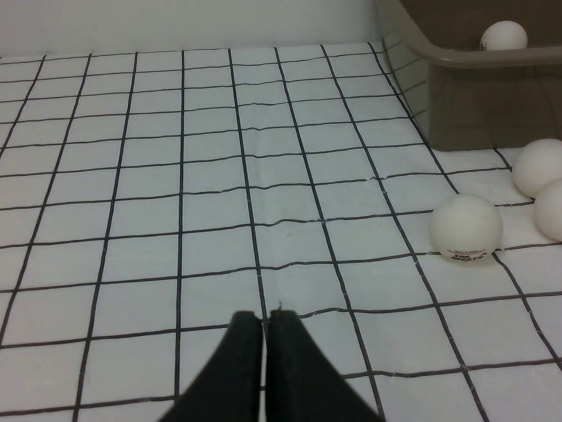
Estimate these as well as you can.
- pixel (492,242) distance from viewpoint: 33cm
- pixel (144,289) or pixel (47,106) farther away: pixel (47,106)
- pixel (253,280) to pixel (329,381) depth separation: 25cm
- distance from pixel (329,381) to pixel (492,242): 27cm
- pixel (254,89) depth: 52cm
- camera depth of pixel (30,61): 57cm
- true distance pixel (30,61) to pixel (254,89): 26cm
